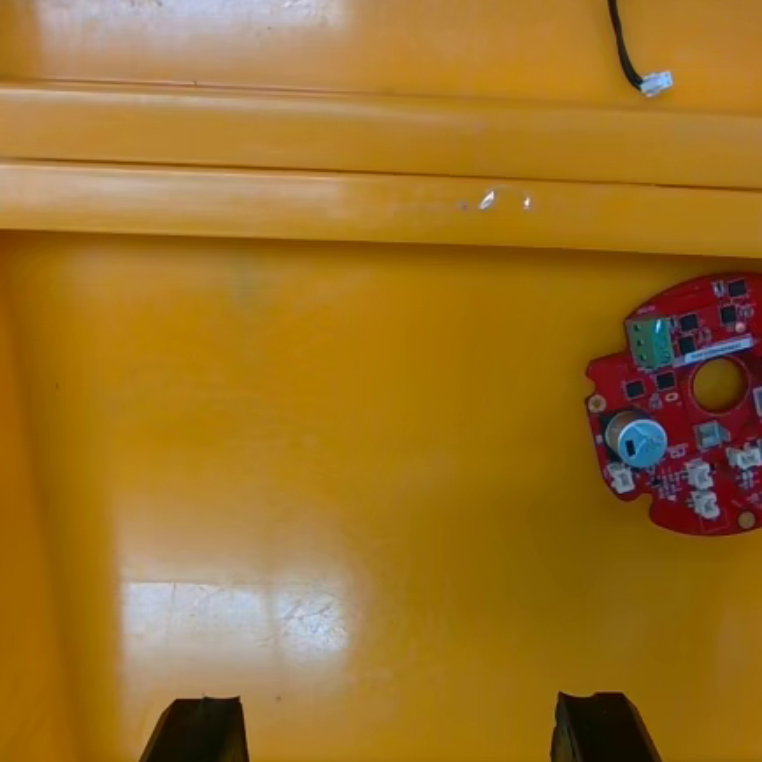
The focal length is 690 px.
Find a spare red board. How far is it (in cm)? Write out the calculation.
Pixel: (718, 402)
Edges: (714, 276), (714, 534)
Size in the image = 534 - 276 = 258 px
Physical size ~ 9.0 cm
Depth = focal length * physical size / size in the image = 690 * 9.0 / 258 = 24.1 cm
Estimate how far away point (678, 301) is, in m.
0.228
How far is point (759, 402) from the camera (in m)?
0.235
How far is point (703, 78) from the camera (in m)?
0.208
